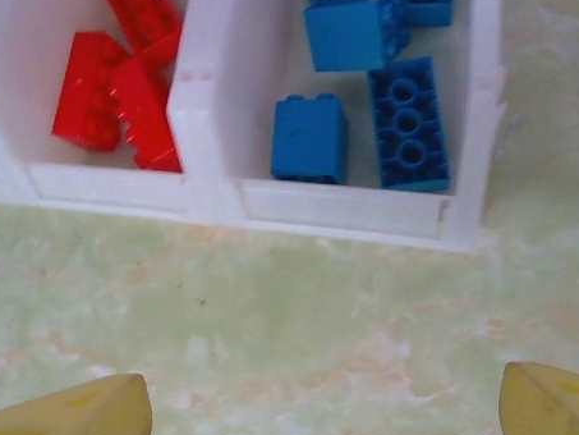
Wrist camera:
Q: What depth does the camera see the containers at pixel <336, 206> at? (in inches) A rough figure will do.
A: 9 inches.
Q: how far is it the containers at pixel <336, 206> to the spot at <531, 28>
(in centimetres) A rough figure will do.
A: 15 centimetres.
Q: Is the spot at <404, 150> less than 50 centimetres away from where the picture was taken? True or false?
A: True.
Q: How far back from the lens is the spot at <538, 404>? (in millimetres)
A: 77 millimetres.
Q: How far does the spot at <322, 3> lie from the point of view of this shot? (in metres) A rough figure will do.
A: 0.24 metres.
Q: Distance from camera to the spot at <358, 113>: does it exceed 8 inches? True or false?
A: True.
